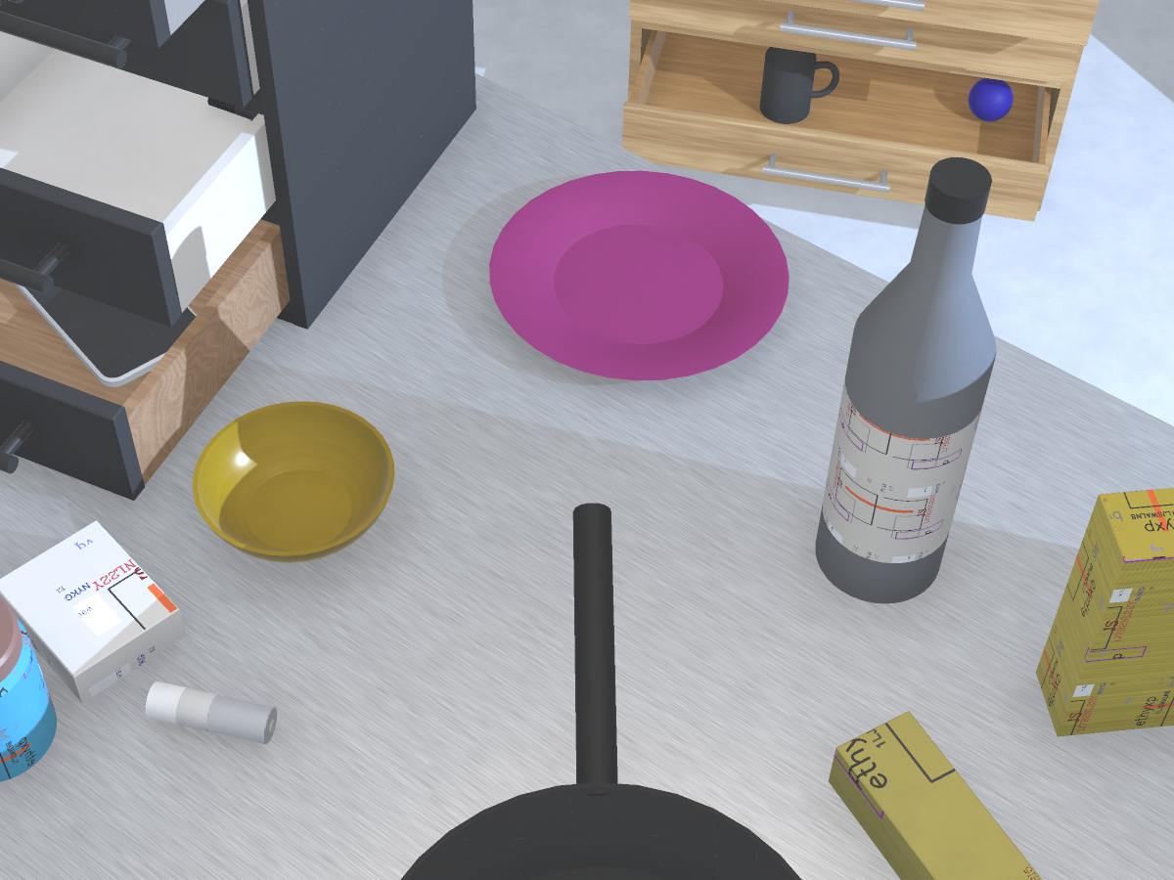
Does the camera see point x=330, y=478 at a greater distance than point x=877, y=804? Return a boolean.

True

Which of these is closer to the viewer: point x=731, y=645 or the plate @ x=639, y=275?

point x=731, y=645

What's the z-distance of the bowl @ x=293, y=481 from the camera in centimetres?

117.0

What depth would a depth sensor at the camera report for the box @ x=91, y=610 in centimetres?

107.5

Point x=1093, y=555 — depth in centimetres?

98.2

